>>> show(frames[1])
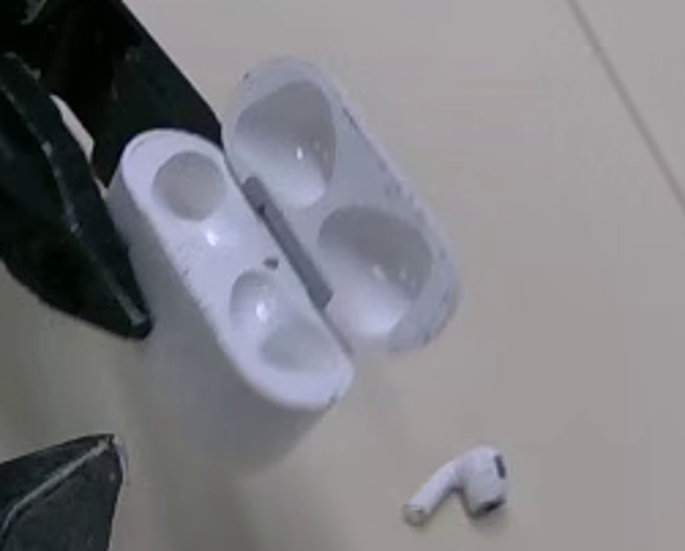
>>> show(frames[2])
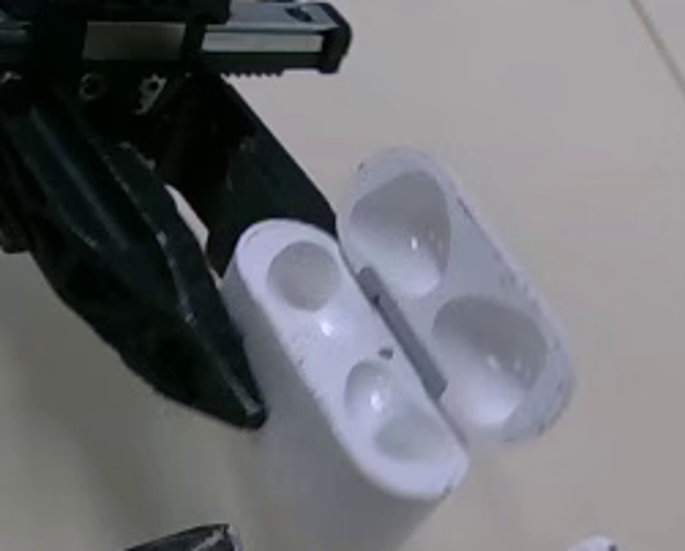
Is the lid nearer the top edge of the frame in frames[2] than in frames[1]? No.
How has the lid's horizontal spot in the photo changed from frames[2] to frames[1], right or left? Left.
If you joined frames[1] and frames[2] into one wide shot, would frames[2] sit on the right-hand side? No.
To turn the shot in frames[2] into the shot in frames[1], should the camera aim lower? Yes.
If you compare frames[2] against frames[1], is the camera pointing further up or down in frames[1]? Down.
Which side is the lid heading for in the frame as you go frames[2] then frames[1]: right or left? Left.
